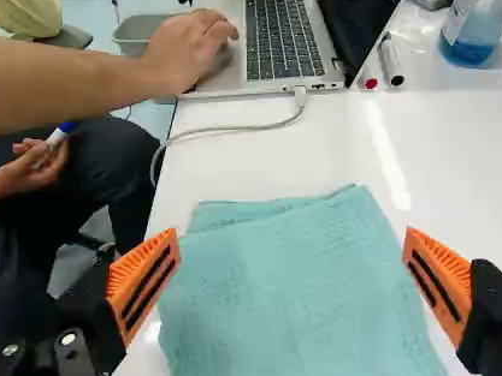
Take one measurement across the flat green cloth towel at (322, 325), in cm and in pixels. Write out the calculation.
Physical span ≈ 18.3 cm
Edges: (161, 344), (424, 314)
Span in pixels = √((424 - 161)² + (344 - 314)²) = 265 px
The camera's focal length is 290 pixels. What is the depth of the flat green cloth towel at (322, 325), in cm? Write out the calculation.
Depth = focal length · physical span / span in pixels = 290 · 18.3 / 265 = 20.0 cm
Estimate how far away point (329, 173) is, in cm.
29.4
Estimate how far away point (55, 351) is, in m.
0.098
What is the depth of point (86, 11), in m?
2.266
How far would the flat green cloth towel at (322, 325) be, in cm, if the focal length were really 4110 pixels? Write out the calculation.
Depth = focal length · physical span / span in pixels = 4110 · 18.3 / 265 = 283.8 cm
